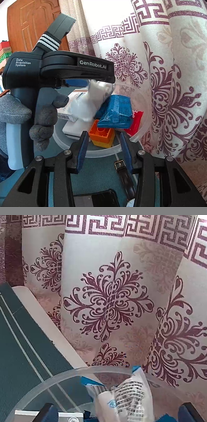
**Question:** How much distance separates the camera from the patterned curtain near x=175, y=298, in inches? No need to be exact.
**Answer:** 6

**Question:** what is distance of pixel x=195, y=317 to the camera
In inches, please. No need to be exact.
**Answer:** 6

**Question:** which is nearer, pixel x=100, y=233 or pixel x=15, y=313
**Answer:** pixel x=100, y=233

